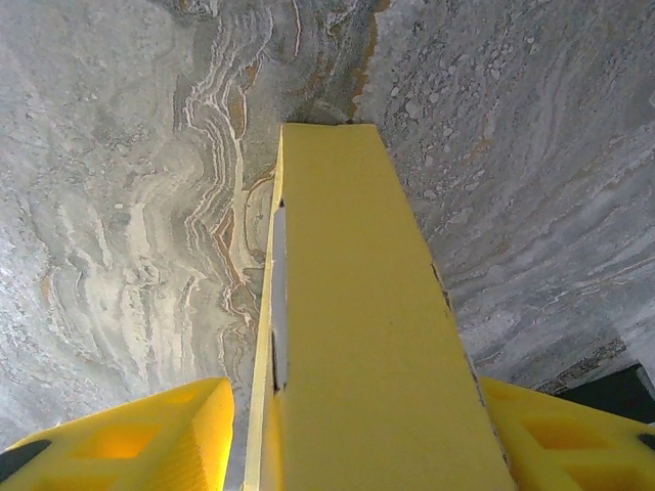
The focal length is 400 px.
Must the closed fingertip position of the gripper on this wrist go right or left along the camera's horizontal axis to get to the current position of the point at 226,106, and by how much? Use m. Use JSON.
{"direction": "left", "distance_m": 0.033}

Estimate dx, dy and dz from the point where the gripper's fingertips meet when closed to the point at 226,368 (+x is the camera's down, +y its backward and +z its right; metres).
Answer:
(0.037, -0.143, -0.064)

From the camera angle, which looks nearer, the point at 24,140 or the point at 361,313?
the point at 361,313

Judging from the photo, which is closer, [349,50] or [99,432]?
[99,432]

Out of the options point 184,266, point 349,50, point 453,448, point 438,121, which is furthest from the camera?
point 184,266

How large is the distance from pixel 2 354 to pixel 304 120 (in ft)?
0.640

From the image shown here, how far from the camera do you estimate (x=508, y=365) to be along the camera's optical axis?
0.285 metres

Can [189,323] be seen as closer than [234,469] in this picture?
Yes

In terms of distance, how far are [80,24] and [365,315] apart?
0.102 m

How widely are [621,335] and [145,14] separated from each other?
0.323 m

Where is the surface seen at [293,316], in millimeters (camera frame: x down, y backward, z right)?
(13, -74, -7)

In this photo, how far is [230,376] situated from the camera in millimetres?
244

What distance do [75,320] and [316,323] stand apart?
165 millimetres

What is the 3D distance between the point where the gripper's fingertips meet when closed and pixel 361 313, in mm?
29

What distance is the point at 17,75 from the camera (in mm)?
108

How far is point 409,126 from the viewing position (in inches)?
5.31

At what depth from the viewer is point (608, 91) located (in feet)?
0.442

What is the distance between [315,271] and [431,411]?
0.112ft

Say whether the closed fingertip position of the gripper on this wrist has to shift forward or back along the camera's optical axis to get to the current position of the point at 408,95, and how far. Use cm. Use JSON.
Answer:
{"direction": "forward", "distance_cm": 3.4}

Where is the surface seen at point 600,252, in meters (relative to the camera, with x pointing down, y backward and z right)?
(0.003, -0.201, 0.135)

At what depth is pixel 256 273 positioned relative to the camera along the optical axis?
0.586 ft

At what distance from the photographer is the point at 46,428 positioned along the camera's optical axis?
0.863 feet

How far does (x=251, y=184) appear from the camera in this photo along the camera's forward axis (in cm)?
14.4

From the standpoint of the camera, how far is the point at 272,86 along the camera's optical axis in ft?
0.391

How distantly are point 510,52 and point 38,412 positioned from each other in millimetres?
313

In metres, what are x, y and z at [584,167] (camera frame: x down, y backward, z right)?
(-0.031, -0.158, 0.100)

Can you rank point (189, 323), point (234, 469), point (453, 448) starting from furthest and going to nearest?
1. point (234, 469)
2. point (189, 323)
3. point (453, 448)
